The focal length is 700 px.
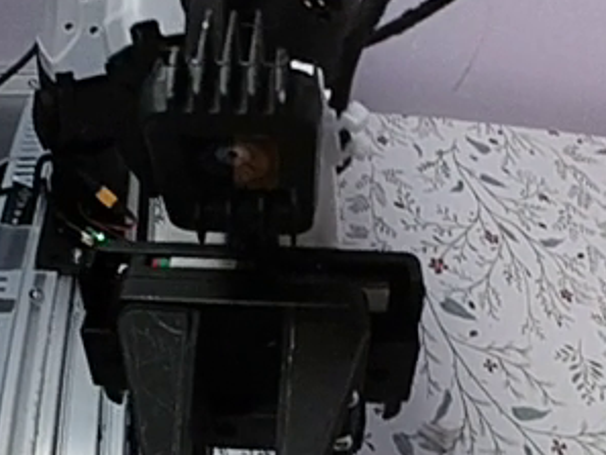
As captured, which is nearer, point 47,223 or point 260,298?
point 260,298

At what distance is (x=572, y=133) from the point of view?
0.82 m

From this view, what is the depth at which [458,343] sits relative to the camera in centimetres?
54.6

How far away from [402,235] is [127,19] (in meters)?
0.38

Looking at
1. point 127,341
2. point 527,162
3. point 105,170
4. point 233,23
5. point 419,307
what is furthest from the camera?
point 527,162

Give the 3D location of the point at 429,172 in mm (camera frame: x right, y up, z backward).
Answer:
(130, 57, -705)

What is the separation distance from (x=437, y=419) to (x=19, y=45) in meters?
0.58

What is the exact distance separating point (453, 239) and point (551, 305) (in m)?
0.11

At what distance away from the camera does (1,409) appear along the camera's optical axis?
432mm

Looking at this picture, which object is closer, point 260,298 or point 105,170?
point 260,298

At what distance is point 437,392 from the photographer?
0.51m

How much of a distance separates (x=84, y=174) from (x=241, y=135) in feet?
1.38

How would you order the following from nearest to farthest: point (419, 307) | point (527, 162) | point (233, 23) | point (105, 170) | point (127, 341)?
1. point (233, 23)
2. point (127, 341)
3. point (419, 307)
4. point (105, 170)
5. point (527, 162)

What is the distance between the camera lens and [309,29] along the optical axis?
8.74 inches

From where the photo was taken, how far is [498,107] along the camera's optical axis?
862 mm

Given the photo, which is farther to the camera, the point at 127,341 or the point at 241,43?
the point at 127,341

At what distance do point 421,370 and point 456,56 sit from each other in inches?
17.04

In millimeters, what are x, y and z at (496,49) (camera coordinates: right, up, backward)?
(235, 215, -804)

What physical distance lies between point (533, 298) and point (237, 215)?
0.49 m

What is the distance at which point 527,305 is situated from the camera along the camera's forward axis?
59.0cm

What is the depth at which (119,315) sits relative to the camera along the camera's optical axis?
0.18 metres

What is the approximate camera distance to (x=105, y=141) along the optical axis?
0.50m

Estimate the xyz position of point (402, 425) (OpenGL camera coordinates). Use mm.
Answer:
(72, -141, -481)
